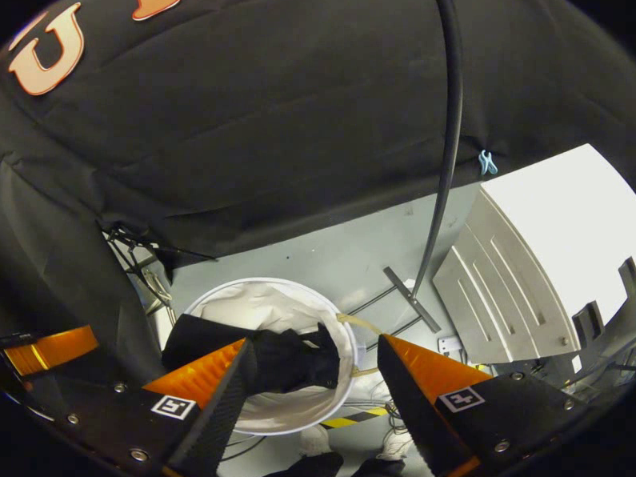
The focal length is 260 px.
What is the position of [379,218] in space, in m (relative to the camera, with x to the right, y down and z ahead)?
(0.280, -0.099, 1.127)

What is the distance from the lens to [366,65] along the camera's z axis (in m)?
0.520

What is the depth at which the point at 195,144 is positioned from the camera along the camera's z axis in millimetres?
613

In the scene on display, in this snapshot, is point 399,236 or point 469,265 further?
point 399,236

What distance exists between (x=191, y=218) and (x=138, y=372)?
3.203 feet

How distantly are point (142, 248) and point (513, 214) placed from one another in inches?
51.89

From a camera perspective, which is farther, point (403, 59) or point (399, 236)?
point (399, 236)

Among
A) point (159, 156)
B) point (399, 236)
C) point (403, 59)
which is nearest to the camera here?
point (403, 59)

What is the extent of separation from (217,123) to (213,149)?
0.094m

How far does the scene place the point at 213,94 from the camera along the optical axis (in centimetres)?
50.0

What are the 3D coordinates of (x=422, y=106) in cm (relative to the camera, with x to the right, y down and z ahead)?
(34.0, -47.5, 66.4)

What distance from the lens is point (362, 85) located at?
574 mm

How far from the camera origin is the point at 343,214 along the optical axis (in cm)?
105.5

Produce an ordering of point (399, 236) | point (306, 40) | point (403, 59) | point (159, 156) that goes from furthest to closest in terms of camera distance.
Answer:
point (399, 236)
point (159, 156)
point (403, 59)
point (306, 40)

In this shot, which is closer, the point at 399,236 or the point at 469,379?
the point at 469,379

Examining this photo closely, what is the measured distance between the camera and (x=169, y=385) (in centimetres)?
8.5

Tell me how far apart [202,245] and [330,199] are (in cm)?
58.6

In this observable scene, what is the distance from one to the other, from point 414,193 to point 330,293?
60.3cm

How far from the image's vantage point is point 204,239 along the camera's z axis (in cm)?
98.1

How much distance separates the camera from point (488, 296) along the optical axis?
0.503 metres

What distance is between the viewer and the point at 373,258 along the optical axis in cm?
105.8

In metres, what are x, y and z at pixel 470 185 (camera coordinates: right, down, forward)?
(0.756, -0.287, 1.074)

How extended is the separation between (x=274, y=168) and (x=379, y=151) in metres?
0.360
